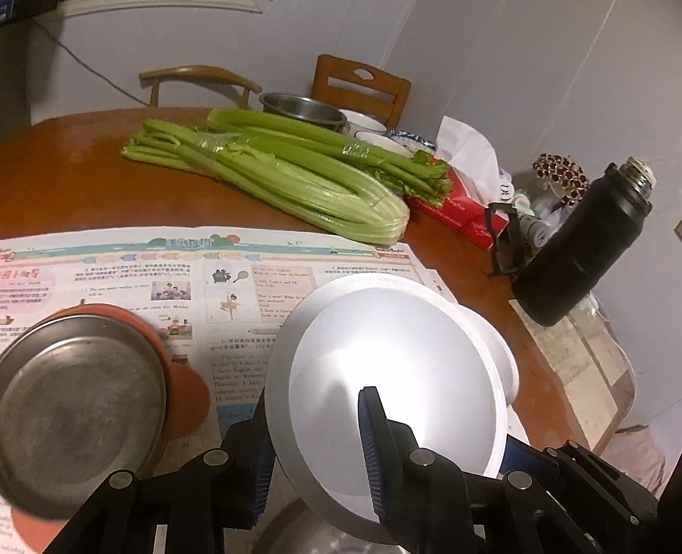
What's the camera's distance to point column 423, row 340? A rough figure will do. 0.15 m.
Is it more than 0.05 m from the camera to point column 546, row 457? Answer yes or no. yes
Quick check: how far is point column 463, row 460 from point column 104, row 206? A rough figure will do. Straight line: 0.40 m.
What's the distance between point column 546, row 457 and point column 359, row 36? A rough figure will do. It comes to 1.55 m.
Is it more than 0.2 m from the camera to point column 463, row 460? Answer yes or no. no
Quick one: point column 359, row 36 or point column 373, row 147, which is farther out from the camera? Point column 359, row 36, by depth.
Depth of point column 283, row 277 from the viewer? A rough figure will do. Close to 0.30 m.
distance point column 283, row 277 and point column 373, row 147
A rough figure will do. approx 0.24 m
